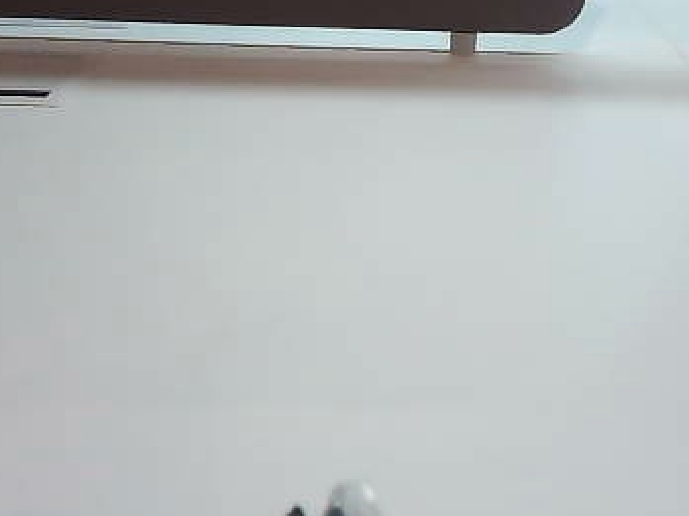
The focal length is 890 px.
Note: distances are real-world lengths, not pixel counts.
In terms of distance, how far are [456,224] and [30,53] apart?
17.05 inches

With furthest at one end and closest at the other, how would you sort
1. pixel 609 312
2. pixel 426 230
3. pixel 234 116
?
pixel 234 116, pixel 426 230, pixel 609 312

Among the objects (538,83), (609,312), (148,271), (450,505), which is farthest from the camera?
(538,83)

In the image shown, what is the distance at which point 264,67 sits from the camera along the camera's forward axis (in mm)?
738

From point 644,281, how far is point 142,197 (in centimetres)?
28.9

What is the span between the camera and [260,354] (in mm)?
406

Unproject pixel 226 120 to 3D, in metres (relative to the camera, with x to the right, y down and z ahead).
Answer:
(-0.084, -0.098, 0.639)

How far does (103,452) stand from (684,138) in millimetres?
460

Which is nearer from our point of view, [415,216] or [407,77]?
[415,216]

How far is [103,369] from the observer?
396 millimetres

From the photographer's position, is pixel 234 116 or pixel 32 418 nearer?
pixel 32 418

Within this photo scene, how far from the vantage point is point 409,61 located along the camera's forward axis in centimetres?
76.2

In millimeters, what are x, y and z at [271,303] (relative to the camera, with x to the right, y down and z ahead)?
(-35, 22, 440)

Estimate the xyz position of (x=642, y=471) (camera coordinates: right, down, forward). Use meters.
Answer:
(0.114, 0.082, 0.344)

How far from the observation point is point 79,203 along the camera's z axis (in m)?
0.526

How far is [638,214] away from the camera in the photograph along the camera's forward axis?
0.523 meters

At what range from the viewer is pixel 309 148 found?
1.970 feet

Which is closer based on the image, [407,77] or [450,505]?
[450,505]

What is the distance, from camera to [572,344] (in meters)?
0.413

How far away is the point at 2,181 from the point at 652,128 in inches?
17.41

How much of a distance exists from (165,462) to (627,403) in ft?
0.619

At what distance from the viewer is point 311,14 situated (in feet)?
2.464

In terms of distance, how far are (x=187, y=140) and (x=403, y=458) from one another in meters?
0.327
